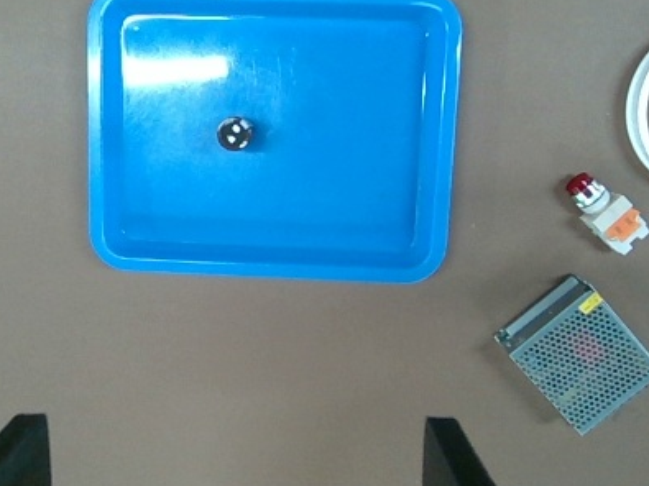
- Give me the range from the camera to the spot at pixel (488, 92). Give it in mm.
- 601 mm
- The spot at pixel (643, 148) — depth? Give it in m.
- 0.599 m
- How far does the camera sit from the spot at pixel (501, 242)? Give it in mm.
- 631 mm
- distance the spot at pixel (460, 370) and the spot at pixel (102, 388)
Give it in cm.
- 36.5 cm
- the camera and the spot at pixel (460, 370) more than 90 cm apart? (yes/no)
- no
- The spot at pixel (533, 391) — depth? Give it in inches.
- 26.1 in
